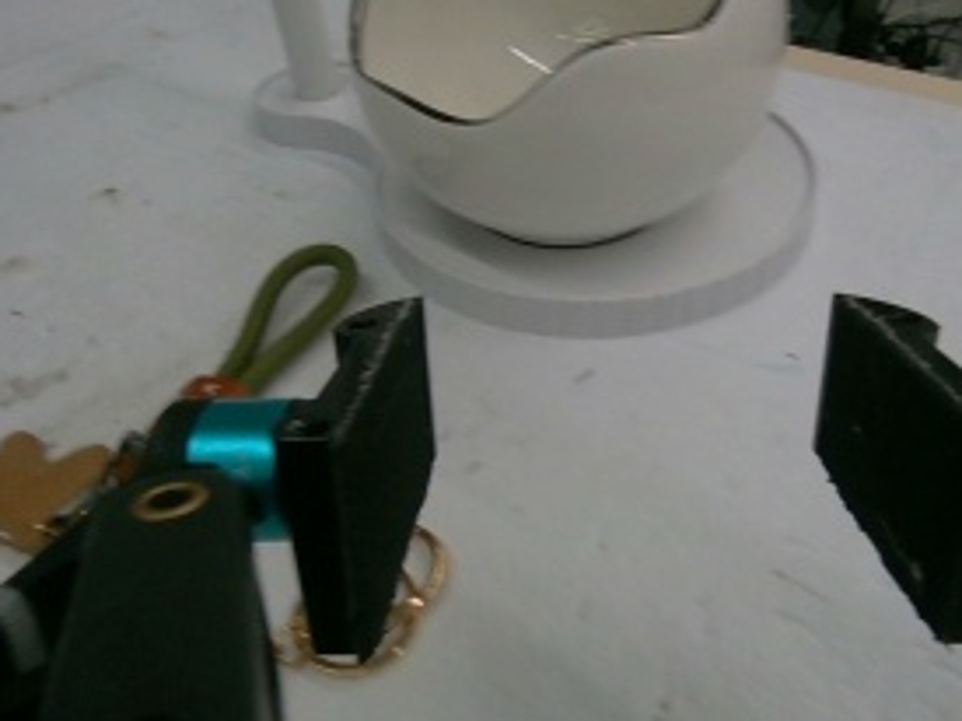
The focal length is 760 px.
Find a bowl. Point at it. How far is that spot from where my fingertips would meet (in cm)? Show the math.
Where the fingertips would meet: at (625, 439), depth ≈ 11.2 cm
Bowl: at (564, 92), depth ≈ 18.8 cm
Forward = object depth - fingertip depth = 18.8 - 11.2 = 7.6 cm
Right of the fingertips ≈ -0.9 cm
Down from the fingertips ≈ -8.1 cm
Straight-line distance = √(forward² + right² + down²) = √(7.6² + (-0.9)² + (-8.1)²) = 11.1 cm
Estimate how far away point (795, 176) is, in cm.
28.4
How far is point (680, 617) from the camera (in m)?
0.18
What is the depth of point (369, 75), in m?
0.23
